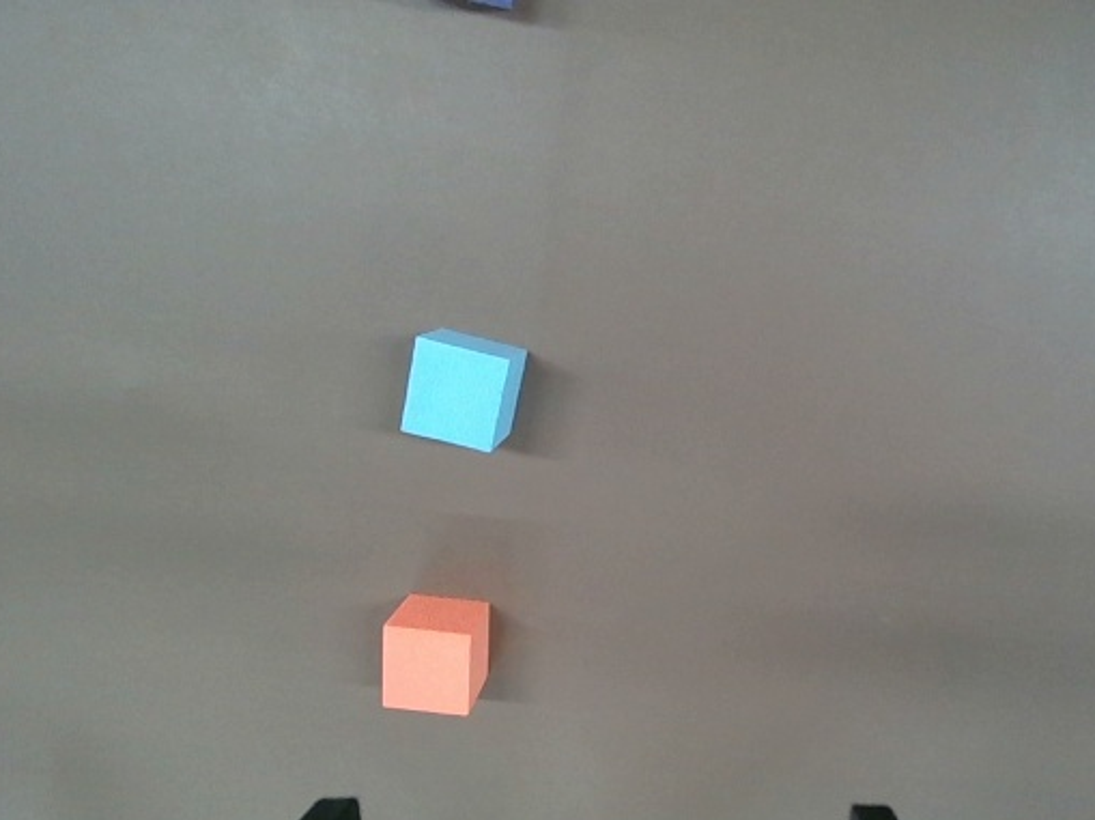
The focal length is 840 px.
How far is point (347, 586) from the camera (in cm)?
61.8
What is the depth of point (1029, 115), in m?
0.516
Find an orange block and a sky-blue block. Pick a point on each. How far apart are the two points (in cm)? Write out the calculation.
Orange block: pixel (435, 644), depth: about 56.7 cm
Sky-blue block: pixel (463, 377), depth: about 50.9 cm
Difference in the image plane: about 17.5 cm
Depth difference = 56.7 - 50.9 = 5.8 cm
Distance = sqrt(difference in the image plane^2 + depth difference^2) = sqrt(17.5^2 + 5.8^2) = 18.4 cm
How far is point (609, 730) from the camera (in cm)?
65.2
